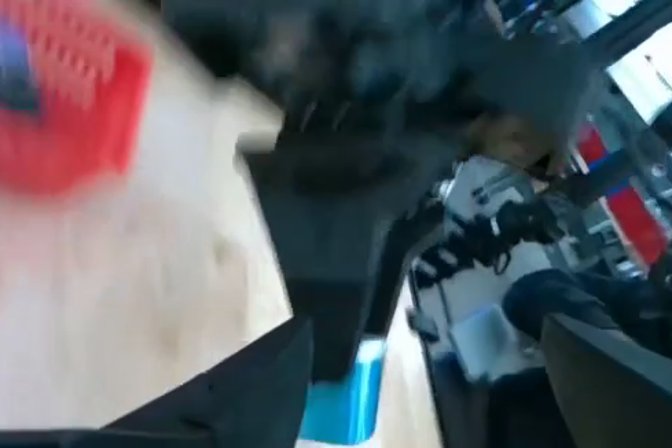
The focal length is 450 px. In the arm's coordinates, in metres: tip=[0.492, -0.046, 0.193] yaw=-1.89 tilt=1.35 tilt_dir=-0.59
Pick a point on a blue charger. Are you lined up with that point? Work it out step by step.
Blue charger: at (344, 393)
Where the gripper would land if lowered vertically: below the image
Offset right in the image ≈ 0.018 m
Offset up in the image ≈ 0.009 m
Image right, in the arm's axes = (cos(yaw), sin(yaw)) = (cos(-1.89), sin(-1.89)) = (-0.314, -0.949)
Image up, in the arm's axes = (-sin(yaw), cos(yaw)) = (0.949, -0.314)
Move = offset right × image right + offset up × image up = 0.018 × (-0.314, -0.949) + 0.009 × (0.949, -0.314) = (0.003, -0.020) m
New position = tip + move = (0.492, -0.046) + (0.003, -0.020) = (0.495, -0.066) m
Length of the move = √(0.003² + (-0.020)²) = 0.02022 m
Lined up (within 0.02 m)? 0.02022 ≥ 0.02, so no
